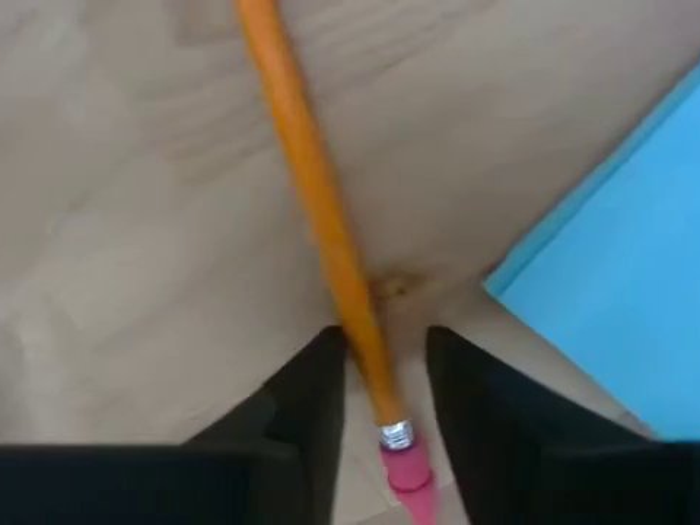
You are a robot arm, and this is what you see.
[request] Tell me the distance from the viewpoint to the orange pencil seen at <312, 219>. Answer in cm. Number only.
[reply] 9.5
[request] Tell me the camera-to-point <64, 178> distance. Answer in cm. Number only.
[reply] 10.6
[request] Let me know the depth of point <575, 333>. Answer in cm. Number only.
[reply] 9.7
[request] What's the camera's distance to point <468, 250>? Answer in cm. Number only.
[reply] 10.2
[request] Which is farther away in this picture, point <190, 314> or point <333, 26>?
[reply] point <190, 314>
